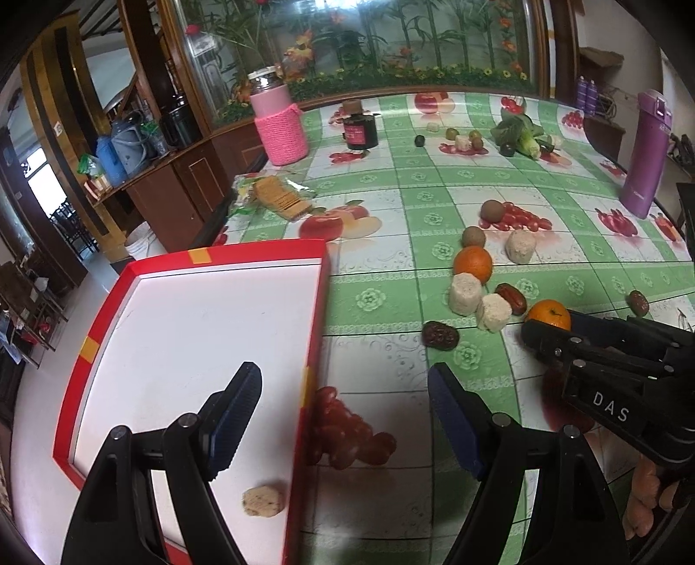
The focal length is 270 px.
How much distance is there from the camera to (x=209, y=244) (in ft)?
1.02

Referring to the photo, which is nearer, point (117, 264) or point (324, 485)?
point (324, 485)

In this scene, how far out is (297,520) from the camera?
10.7cm

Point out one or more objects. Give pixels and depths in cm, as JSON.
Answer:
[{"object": "pale round cake", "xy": [263, 500], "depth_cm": 11.1}, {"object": "red tray", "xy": [314, 313], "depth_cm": 17.3}]

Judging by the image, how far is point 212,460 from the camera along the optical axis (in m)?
0.06

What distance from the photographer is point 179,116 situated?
0.92m

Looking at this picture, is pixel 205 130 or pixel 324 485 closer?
pixel 324 485

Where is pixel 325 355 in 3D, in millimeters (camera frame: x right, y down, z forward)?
(-14, 43, 187)

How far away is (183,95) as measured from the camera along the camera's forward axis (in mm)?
930

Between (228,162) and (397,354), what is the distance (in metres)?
1.44

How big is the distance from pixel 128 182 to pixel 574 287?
176.1cm

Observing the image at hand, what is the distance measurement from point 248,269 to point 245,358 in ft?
0.32

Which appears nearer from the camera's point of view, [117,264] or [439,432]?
[439,432]

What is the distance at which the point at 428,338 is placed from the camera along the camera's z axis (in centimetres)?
16.7

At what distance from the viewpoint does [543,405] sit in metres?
0.13

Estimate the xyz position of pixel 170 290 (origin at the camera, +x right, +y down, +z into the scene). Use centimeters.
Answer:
(-19.1, -0.4, 24.8)

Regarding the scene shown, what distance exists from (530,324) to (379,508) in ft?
0.47

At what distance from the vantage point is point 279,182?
1.078 ft
